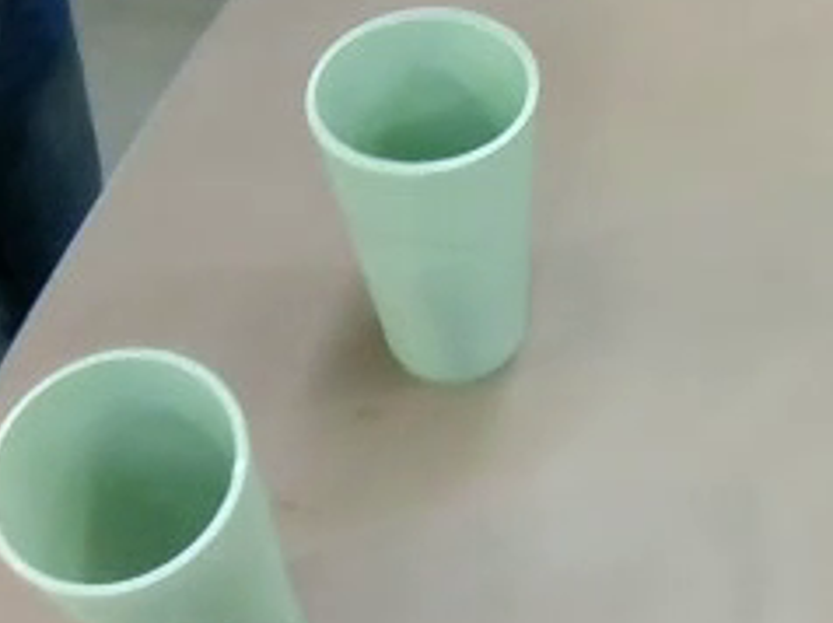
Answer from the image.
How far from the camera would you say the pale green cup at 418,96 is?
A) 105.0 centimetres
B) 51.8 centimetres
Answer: B)
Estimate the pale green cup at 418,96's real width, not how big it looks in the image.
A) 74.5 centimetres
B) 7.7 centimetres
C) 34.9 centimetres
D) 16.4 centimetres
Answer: B)
